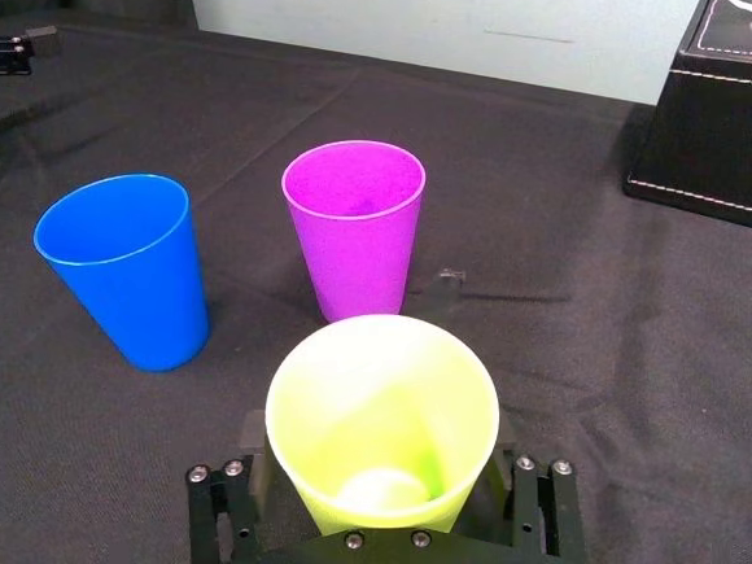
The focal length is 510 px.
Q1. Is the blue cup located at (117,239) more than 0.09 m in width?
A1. No

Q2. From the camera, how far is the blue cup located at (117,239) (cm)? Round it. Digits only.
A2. 25

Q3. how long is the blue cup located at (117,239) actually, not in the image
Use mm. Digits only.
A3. 91

